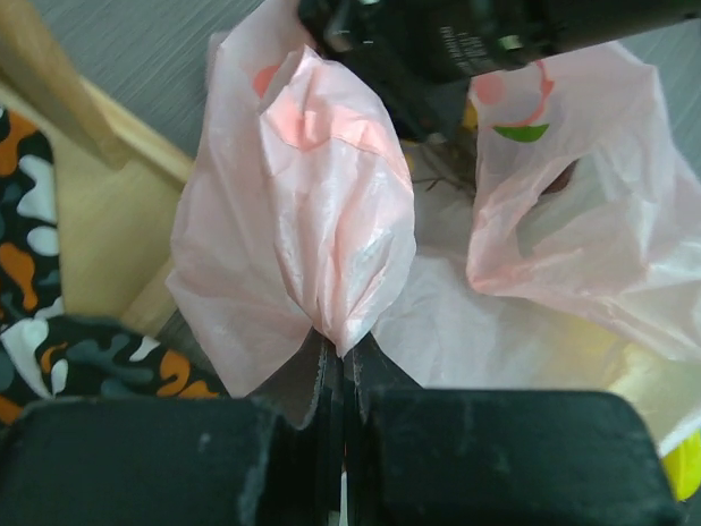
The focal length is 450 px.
<question>Would you say pixel (547, 145) or pixel (335, 155) is farther from the camera?</question>
<answer>Pixel (547, 145) is the more distant one.</answer>
<question>How far into the scene is pixel (16, 180), counting from the camera?</question>
<answer>Its depth is about 308 mm.</answer>
<question>Give an estimate of the distance between pixel (335, 155) and pixel (16, 180).</question>
<answer>299 mm</answer>
<question>Not the pixel distance, the real one: how far is pixel (214, 28) from pixel (547, 145)?</question>
<answer>My estimate is 284 mm.</answer>
<question>How far is pixel (448, 20) to pixel (391, 375)?</question>
<answer>I'd say 146 mm.</answer>
<question>What's the range from the camera to pixel (214, 28)?</question>
<answer>It's roughly 371 mm from the lens.</answer>
